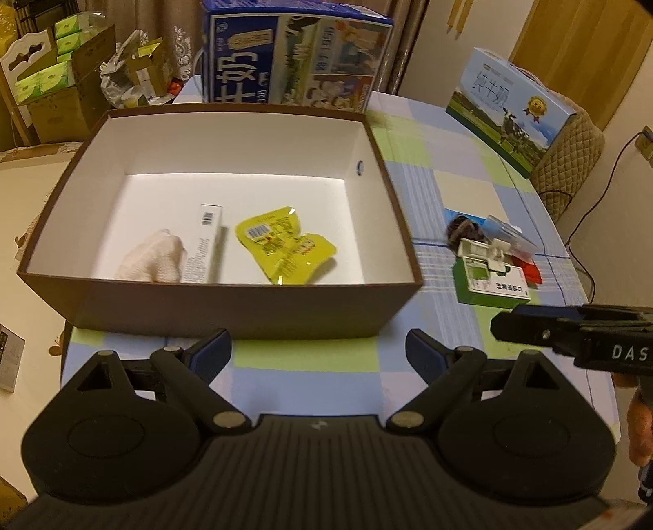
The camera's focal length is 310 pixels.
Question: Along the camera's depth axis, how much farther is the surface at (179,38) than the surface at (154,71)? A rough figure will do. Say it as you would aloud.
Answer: thirty-six centimetres

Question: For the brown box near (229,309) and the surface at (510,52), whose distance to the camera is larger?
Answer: the surface at (510,52)

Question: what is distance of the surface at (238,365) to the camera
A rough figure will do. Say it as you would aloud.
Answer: twenty-eight centimetres

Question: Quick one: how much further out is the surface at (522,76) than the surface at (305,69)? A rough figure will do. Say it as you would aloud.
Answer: eight centimetres

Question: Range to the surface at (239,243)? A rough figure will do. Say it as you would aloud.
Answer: thirty-six centimetres

